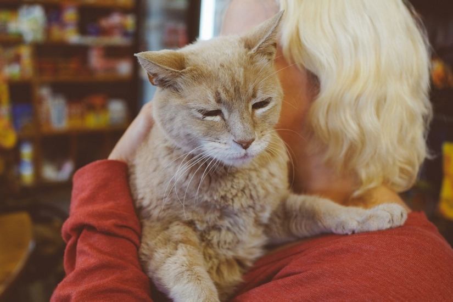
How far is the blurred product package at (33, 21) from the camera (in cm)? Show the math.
Edges: (32, 4), (32, 42)
True size ≈ 31.9 cm
Apparent size = 42 − 4 = 38 px
Focal length ≈ 360 px
Distance from the camera = focal length × true size / apparent size = 360 × 31.9 / 38 = 302.2 cm
